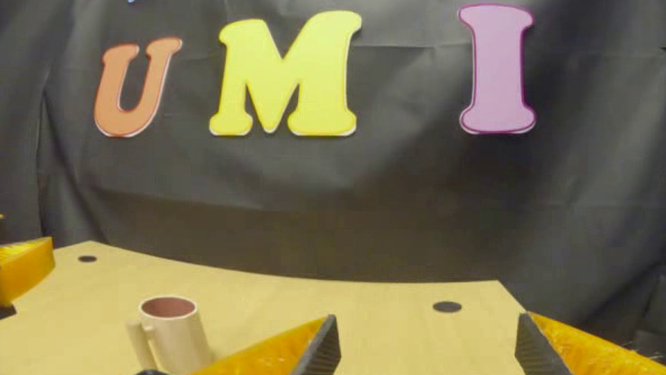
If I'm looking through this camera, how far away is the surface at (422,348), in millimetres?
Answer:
The surface at (422,348) sits about 496 millimetres away.
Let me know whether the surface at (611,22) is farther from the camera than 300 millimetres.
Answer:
yes
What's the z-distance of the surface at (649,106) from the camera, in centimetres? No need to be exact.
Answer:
About 52 centimetres.
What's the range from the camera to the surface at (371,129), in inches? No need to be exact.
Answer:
The depth is 30 inches.
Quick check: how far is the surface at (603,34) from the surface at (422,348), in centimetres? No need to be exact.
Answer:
About 81 centimetres apart.
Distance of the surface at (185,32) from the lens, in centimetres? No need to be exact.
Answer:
Roughly 90 centimetres from the viewpoint.
